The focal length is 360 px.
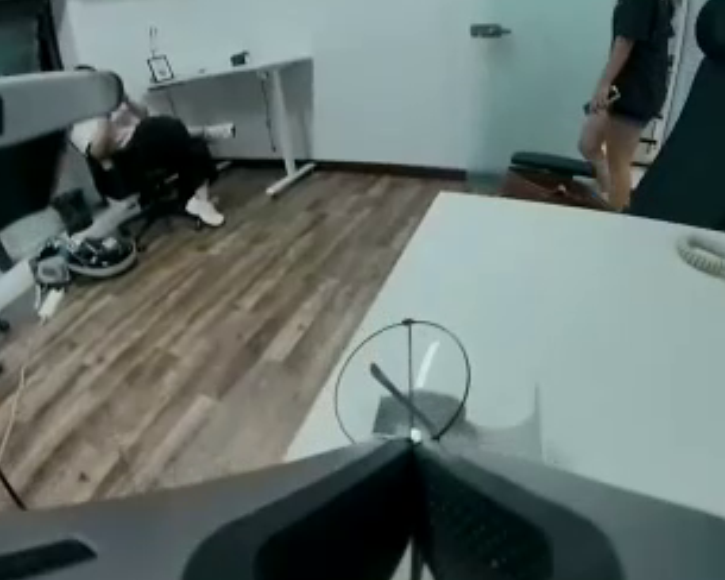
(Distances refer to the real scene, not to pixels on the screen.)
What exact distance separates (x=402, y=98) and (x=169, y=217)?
1867mm

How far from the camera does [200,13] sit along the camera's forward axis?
244.1 cm

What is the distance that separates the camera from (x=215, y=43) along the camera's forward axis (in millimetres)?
2574

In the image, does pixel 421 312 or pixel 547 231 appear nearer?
pixel 421 312

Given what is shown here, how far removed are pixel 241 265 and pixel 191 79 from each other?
1.485 meters

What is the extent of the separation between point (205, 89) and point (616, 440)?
357.7 cm

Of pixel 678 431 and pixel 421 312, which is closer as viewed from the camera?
pixel 678 431

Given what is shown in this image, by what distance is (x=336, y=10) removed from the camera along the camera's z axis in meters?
2.075

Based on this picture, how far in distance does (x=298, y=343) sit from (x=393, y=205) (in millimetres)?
1210

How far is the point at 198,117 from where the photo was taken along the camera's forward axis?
3.054m

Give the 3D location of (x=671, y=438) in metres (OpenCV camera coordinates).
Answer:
(0.190, 0.099, 0.168)

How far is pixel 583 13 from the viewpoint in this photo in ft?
4.793

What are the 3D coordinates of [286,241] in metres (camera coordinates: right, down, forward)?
(-0.434, -0.273, 2.047)

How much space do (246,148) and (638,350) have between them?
338.1 centimetres

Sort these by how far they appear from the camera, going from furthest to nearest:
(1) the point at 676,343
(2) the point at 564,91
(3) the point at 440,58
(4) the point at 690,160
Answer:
(3) the point at 440,58 > (2) the point at 564,91 > (4) the point at 690,160 > (1) the point at 676,343

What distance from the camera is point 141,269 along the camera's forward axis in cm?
200.8

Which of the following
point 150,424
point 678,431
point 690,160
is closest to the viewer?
point 678,431

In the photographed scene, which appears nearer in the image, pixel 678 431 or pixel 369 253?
pixel 678 431

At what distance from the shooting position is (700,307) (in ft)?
0.788

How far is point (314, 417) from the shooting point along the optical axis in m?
0.233

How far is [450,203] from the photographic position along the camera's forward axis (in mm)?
449

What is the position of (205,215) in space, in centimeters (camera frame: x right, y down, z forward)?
(-102.1, -47.0, 227.3)

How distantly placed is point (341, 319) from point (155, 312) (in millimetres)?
928
